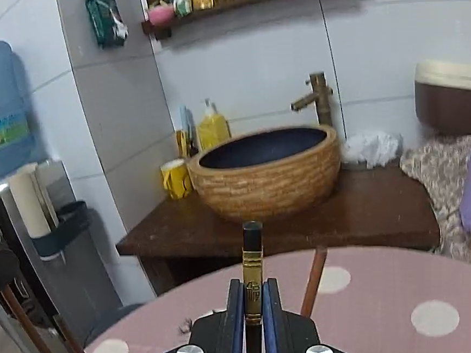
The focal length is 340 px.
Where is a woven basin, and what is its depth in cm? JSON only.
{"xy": [279, 171], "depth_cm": 68.0}
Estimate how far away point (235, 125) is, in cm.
110.3
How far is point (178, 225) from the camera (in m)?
0.88
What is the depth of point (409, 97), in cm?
90.4
